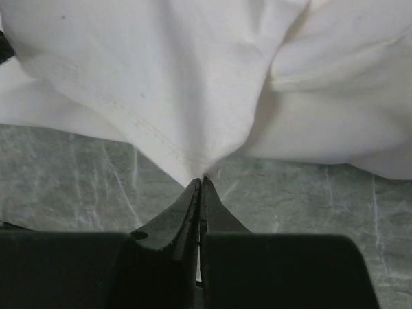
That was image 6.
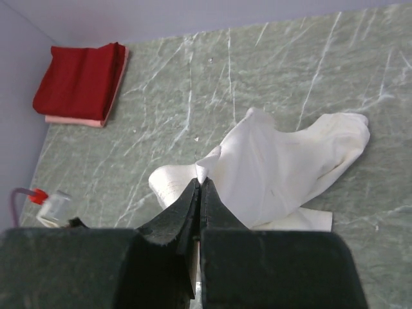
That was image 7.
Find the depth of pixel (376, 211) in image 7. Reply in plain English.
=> It's 399 mm away.
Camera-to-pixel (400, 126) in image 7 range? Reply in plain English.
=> Around 419 mm.
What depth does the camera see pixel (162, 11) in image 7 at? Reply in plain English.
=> That's 602 mm.
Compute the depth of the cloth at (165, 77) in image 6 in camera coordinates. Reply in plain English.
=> Approximately 151 mm.
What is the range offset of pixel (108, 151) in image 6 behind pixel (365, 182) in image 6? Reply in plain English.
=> by 99 mm
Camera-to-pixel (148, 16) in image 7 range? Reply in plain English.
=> 624 mm or so.
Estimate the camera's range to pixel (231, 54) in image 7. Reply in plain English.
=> I'd say 587 mm.
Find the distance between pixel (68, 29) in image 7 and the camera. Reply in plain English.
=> That's 730 mm.
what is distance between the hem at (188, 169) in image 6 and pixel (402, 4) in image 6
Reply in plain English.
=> Estimated: 118 mm.
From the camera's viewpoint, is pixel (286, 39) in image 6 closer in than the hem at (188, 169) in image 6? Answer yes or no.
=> yes
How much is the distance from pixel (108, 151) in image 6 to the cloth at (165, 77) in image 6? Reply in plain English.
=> Roughly 120 mm in a straight line.
